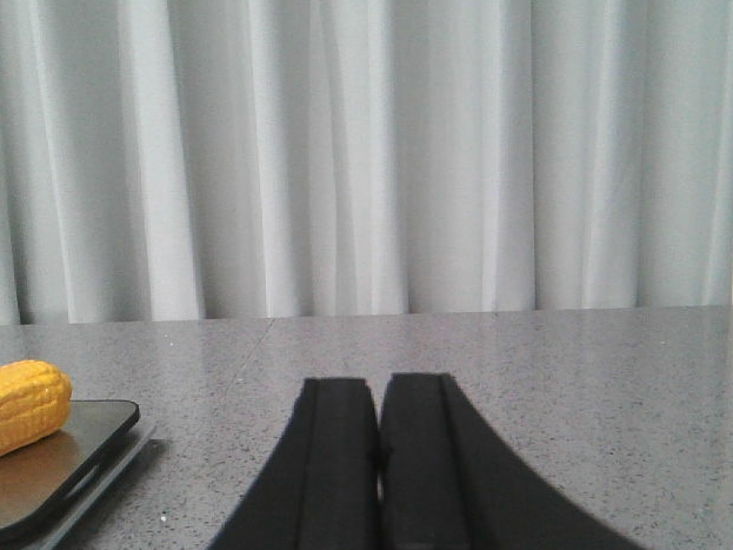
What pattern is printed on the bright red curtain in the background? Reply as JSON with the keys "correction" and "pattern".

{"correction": "The curtain is pale grey or white, not bright red.", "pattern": "none visible, it looks plain"}

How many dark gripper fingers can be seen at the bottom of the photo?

There are two dark gripper fingers.

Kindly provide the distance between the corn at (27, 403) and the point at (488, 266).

Just about 21.1 in.

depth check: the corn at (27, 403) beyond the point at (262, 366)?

Nope.

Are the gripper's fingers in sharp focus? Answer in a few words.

No, they're blurry.

